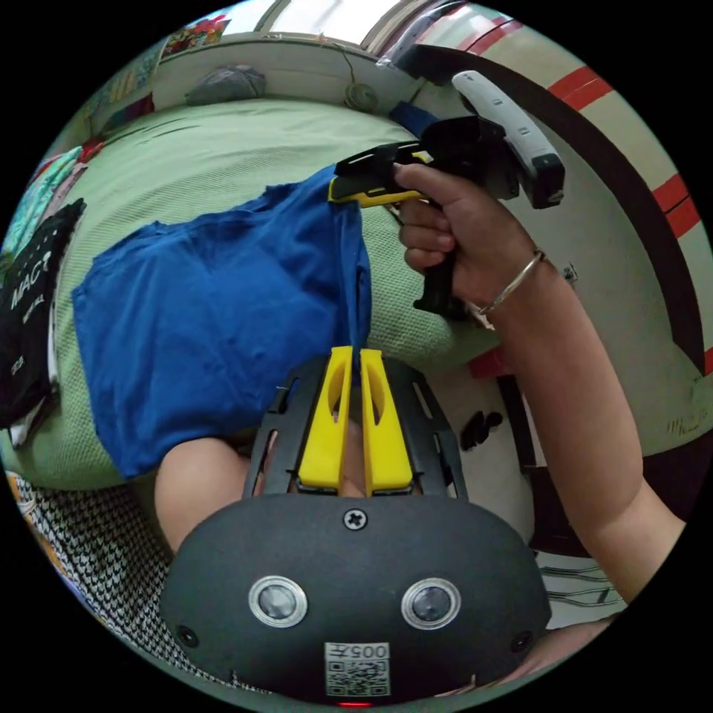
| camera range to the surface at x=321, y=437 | 7.6 centimetres. |
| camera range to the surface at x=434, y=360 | 37.5 centimetres. |
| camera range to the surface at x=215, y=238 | 23.7 centimetres. |
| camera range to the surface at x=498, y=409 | 121.3 centimetres. |
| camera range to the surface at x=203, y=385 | 21.4 centimetres. |
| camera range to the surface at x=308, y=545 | 4.0 centimetres. |
